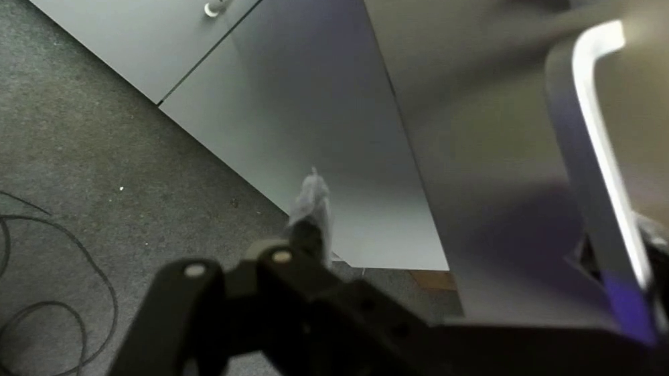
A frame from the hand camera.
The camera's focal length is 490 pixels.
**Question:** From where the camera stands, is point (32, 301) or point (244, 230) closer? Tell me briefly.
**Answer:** point (32, 301)

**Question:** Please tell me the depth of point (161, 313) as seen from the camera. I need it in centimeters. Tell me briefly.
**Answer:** Maybe 9.6cm.

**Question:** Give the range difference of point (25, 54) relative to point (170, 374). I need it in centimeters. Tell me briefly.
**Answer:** By about 89.6cm.

